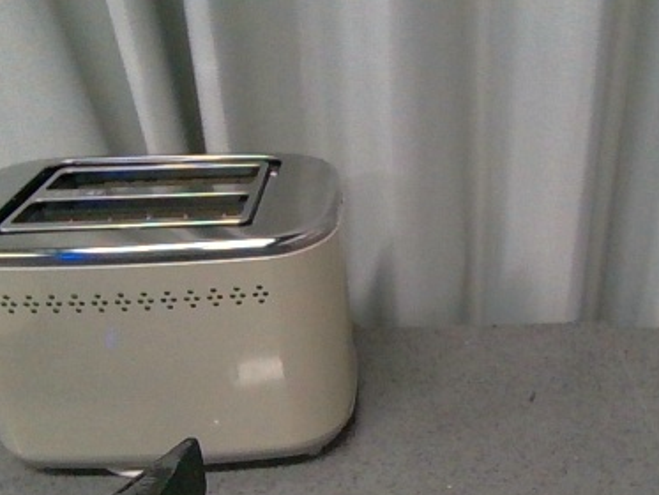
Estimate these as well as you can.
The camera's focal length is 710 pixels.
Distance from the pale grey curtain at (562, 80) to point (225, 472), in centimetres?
38.4 cm

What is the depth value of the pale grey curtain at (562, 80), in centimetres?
53.4 cm

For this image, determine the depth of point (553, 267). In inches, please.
24.1 in

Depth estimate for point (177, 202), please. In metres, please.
0.470 m

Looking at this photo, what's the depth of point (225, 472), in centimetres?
49.4 cm

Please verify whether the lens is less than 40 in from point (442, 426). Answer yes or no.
yes

